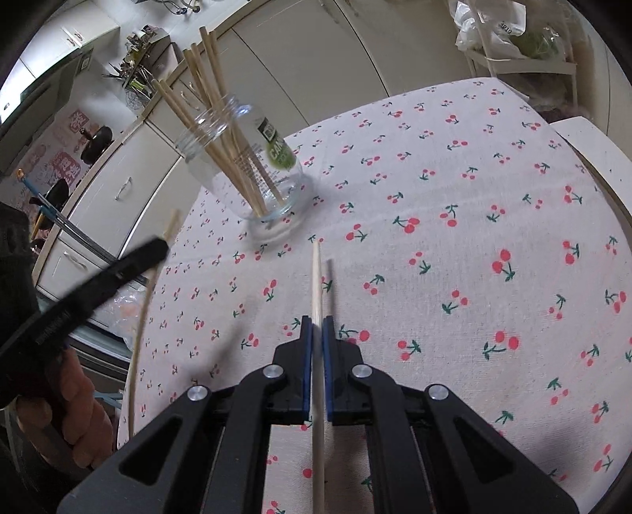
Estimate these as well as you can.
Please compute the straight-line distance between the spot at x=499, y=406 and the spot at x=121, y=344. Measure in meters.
0.974 m
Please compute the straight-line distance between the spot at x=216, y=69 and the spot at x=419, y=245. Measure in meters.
0.205 m
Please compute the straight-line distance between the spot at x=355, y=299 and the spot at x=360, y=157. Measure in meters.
0.141 m
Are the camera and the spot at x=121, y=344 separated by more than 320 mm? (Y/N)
Y
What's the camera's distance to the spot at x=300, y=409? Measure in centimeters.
6.6 cm
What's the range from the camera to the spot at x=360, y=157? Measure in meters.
0.212 m
